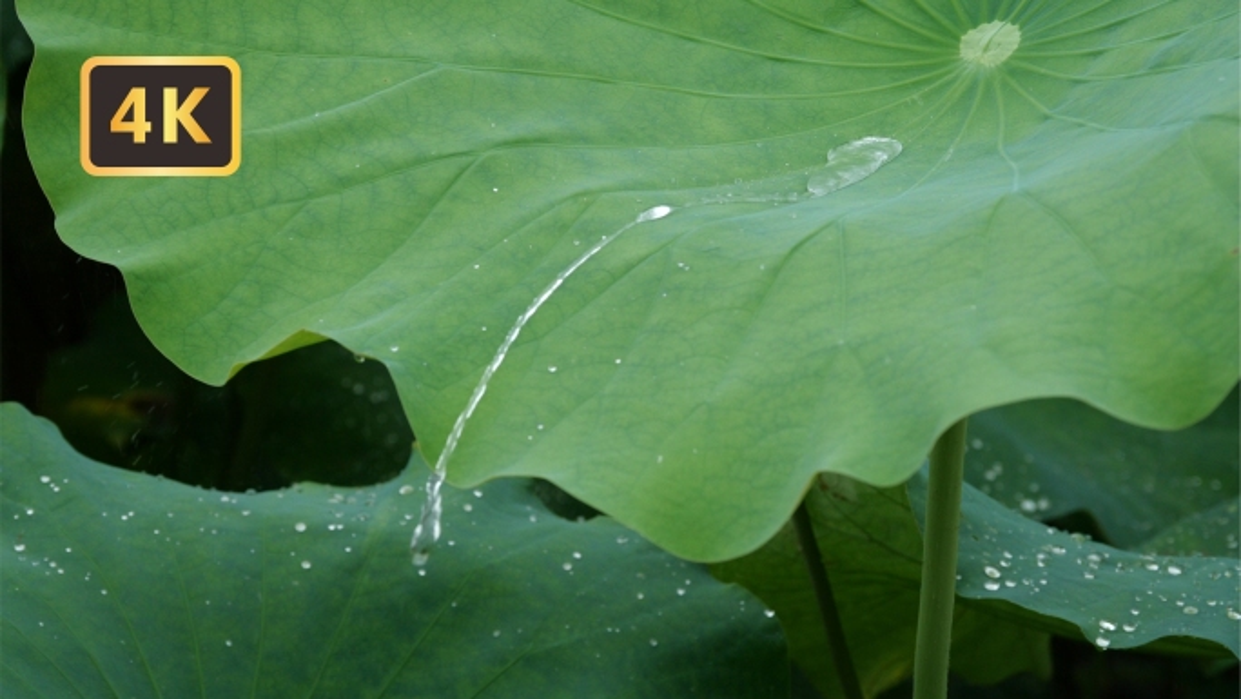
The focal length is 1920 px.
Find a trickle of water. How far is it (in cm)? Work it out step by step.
Position in the image: (820, 184)
Edges: (410, 540), (879, 137)
Span in pixels = sqrt((879 - 410)^2 + (540 - 137)^2) = 618 px
Actual span ≈ 16.0 cm
Distance = focal length * actual span / span in pixels = 1920 * 16.0 / 618 = 49.7 cm
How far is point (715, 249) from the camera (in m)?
0.457
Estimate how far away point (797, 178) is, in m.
0.493
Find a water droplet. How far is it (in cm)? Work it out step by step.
Position in the image: (851, 164)
Edges: (806, 187), (895, 140)
Span in pixels = sqrt((895 - 806)^2 + (187 - 140)^2) = 101 px
Actual span ≈ 2.6 cm
Distance = focal length * actual span / span in pixels = 1920 * 2.6 / 101 = 49.4 cm
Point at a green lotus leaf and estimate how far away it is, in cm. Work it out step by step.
Position in the image: (1093, 580)
Edges: (918, 518), (1238, 627)
Span in pixels = sqrt((1238 - 918)^2 + (627 - 518)^2) = 338 px
Actual span ≈ 9.5 cm
Distance = focal length * actual span / span in pixels = 1920 * 9.5 / 338 = 54.0 cm
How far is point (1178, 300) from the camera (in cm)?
41.1
